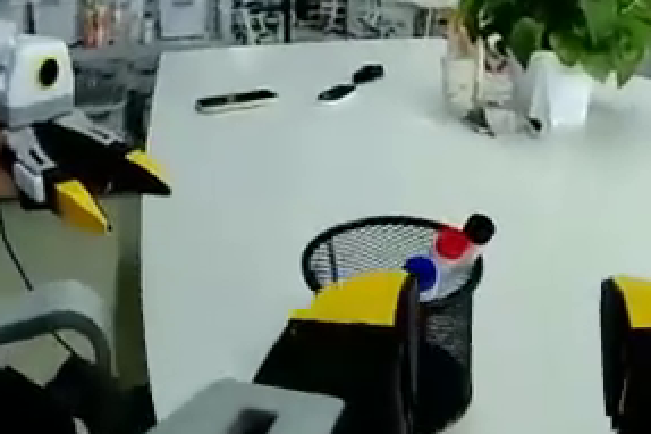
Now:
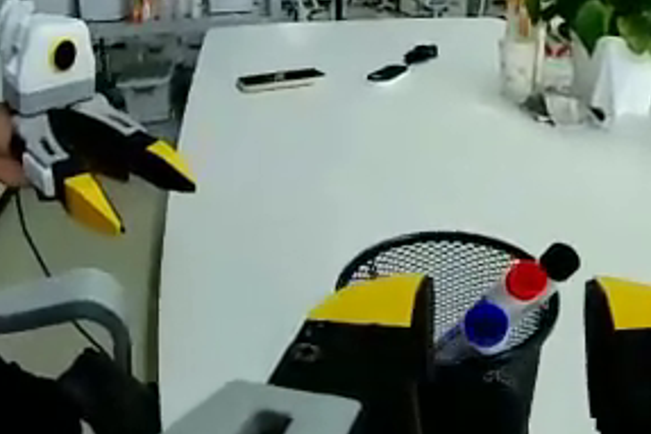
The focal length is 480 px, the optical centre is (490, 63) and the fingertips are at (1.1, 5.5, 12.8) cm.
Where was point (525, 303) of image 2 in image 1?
[452, 262]
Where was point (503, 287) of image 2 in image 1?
[434, 250]
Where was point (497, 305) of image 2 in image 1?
[430, 263]
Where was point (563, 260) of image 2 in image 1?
[481, 229]
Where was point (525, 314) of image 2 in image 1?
[450, 268]
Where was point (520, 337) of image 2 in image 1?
[448, 290]
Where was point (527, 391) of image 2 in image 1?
[465, 347]
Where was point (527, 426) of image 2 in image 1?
[469, 379]
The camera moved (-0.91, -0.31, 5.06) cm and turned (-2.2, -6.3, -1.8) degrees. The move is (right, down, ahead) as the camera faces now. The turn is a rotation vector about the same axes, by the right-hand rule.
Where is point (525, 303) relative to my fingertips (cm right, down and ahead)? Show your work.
In image 1: (452, 262)
Lens distortion: too large to triangulate
Depth ≈ 15.0 cm
Right of the camera ≈ 1.2 cm
Down from the camera ≈ 8.2 cm
Offset = (right, down, depth) - fingertips = (1.2, 8.2, 15.0) - (1.1, 5.5, 12.8) = (0.1, 2.7, 2.2) cm
Between the fingers? no
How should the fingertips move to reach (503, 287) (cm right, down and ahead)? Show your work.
In image 1: (434, 250)
Lens distortion: significant, but it mostly cancels in the depth
With the camera's turn undone = (434, 250) rotated by (2.2, 6.3, 1.8) degrees = (482, 227)
Shift in y = 227 - 287 = -60 px
Pixels from centre = 227 - 63 = 164 px
Depth = (focal length * move down - pixels from centre * move ahead) / shift = (480 * (-0.31) - 164 * 5.06) / (-60) = (-148.8 - 829.84) / (-60) = -978.64 / (-60) = 16.3 cm
Right of the camera ≈ 0.5 cm
Down from the camera ≈ 8.2 cm
Offset = (right, down, depth) - fingertips = (0.5, 8.2, 16.3) - (1.1, 5.5, 12.8) = (-0.6, 2.7, 3.5) cm
Between the fingers? no
